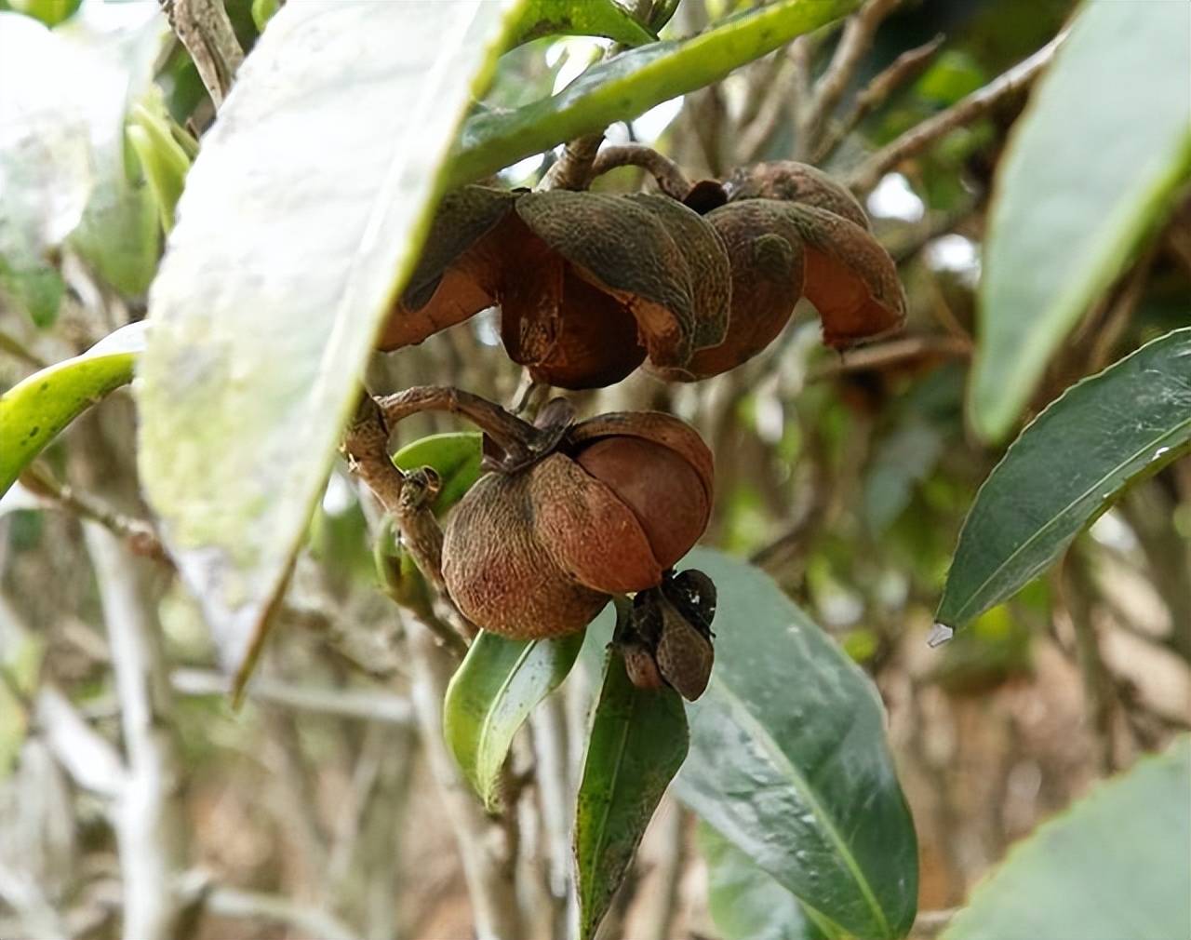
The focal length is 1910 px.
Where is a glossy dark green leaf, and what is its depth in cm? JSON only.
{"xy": [800, 760], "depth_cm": 23.2}
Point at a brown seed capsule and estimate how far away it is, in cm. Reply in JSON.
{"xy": [579, 524], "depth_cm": 17.8}
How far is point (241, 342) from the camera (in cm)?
14.2
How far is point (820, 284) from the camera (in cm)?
19.7
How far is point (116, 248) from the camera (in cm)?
24.0
